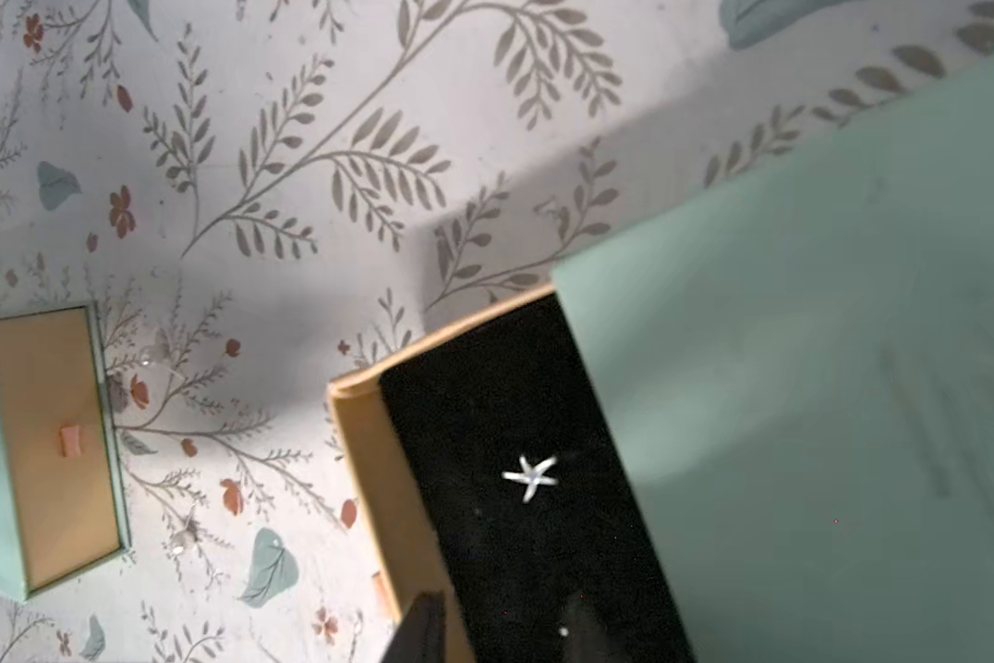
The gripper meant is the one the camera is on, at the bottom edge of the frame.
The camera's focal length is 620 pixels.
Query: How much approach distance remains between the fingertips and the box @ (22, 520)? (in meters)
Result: Roughly 0.089 meters
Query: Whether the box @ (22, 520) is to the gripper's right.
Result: No
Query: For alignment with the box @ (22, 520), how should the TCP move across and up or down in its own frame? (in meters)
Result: Left: 0.166 meters / down: 0.075 meters
